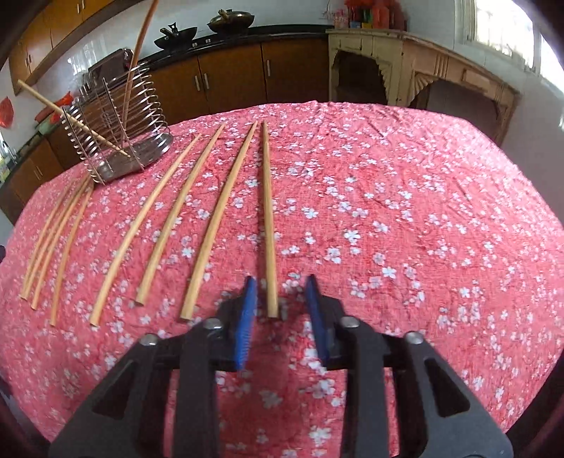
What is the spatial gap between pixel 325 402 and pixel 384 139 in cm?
28.3

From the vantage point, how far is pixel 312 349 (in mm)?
104

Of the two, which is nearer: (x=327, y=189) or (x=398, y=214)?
(x=398, y=214)

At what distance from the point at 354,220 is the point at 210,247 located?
107 mm

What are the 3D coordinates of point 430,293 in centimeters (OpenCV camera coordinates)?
(10.0, 4.2, 11.5)

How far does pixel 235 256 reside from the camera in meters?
0.145

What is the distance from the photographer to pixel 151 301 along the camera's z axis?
12.5 centimetres

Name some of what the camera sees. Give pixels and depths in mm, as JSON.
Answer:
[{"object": "cloth", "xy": [405, 211], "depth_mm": 161}, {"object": "worn cream side table", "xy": [416, 67], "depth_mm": 416}]

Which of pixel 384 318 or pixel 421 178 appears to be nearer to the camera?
pixel 384 318

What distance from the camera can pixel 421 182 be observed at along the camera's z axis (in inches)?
7.28

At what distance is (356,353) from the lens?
61 millimetres

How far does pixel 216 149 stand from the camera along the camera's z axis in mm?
243

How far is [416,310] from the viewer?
0.360 feet

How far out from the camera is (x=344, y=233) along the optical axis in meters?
0.152

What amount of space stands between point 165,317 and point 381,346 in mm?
125

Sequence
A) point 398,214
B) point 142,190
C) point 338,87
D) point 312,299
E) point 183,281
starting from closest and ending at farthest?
point 312,299 < point 183,281 < point 398,214 < point 142,190 < point 338,87

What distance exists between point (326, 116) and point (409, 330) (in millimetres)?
296

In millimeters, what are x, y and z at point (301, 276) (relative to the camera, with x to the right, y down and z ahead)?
(13, 29, 133)
